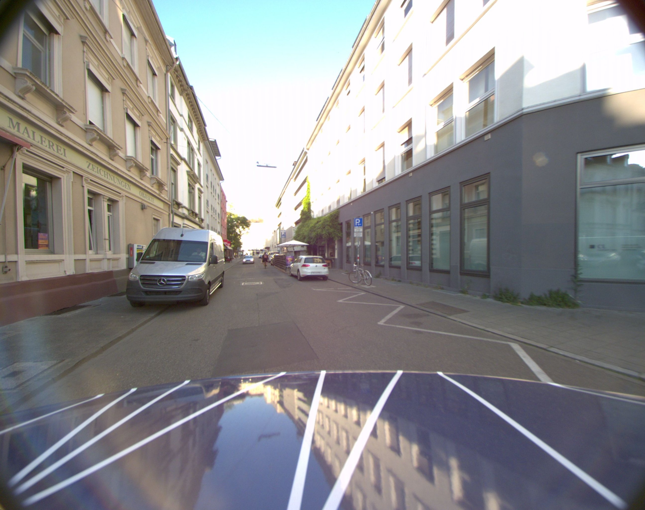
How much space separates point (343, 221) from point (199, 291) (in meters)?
12.9

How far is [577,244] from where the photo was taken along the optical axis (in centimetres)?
554

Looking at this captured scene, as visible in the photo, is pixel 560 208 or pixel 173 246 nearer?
pixel 560 208

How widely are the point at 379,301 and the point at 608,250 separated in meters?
5.89

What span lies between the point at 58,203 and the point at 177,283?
3.97m

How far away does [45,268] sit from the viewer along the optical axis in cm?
589

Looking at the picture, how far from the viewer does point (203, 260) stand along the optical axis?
812cm

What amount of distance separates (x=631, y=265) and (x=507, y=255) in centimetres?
238

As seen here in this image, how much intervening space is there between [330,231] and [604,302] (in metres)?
14.6

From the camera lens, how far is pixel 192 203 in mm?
20206

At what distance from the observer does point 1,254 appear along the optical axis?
188 inches

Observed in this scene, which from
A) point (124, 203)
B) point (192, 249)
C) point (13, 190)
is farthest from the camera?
point (124, 203)

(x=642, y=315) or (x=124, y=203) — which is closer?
(x=642, y=315)

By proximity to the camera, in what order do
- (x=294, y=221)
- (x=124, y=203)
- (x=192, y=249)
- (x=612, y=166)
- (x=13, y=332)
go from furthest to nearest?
(x=294, y=221)
(x=124, y=203)
(x=192, y=249)
(x=612, y=166)
(x=13, y=332)

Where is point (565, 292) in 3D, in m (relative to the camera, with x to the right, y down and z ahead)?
(6.01, 0.87, 5.64)

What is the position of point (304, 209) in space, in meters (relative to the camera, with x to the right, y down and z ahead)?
(-2.33, -5.82, 27.70)

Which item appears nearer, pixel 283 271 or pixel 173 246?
pixel 173 246

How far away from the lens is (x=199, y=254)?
26.9ft

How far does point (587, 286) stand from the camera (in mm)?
5483

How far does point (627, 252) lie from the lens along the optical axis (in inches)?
214

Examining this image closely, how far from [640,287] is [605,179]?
2.65 meters

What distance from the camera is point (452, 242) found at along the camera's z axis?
8090mm

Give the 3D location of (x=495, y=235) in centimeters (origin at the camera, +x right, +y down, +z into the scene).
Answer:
(506, -64, 669)
